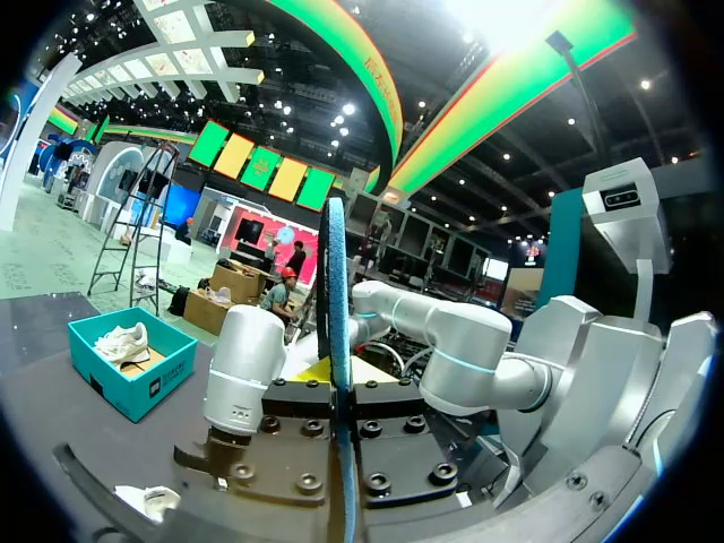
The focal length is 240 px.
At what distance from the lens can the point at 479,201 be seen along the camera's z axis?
6.304 metres

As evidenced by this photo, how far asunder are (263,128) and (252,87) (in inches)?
59.24

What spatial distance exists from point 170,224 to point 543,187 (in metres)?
10.275

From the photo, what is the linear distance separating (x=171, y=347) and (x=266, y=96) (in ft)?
21.031

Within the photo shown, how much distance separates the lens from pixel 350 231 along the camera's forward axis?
2386 mm

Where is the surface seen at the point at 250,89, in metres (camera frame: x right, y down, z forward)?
(-2.627, -4.606, 4.381)

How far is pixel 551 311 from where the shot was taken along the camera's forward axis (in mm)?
400

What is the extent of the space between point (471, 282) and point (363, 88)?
3.680m

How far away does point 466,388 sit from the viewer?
30.5 centimetres

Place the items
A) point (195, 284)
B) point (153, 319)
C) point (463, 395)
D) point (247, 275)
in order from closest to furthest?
point (463, 395)
point (153, 319)
point (247, 275)
point (195, 284)

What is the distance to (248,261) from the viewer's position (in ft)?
14.464

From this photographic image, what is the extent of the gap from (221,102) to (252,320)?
24.430 feet

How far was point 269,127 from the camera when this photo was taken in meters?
5.856

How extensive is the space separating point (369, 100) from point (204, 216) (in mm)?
5485

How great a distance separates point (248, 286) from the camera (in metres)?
3.095

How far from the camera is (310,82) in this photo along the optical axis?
156.46 inches

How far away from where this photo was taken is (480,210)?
666.9 cm

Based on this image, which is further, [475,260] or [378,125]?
[378,125]

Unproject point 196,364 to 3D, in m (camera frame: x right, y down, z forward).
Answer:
(-0.605, 0.361, 0.724)

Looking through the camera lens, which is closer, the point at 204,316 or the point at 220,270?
the point at 204,316

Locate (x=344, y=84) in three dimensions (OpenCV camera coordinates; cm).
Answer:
(-17.1, -344.2, 343.8)

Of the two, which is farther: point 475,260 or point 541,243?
point 541,243

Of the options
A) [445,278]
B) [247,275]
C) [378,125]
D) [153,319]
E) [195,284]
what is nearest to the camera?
[153,319]
